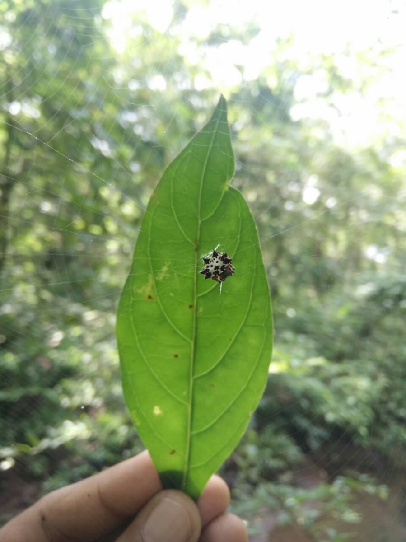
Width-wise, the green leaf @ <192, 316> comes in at 1.7 inches.
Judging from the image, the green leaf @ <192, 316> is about 4.3 inches long.
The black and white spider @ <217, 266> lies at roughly 4.9 inches from the camera.
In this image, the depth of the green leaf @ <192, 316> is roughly 4.8 inches.
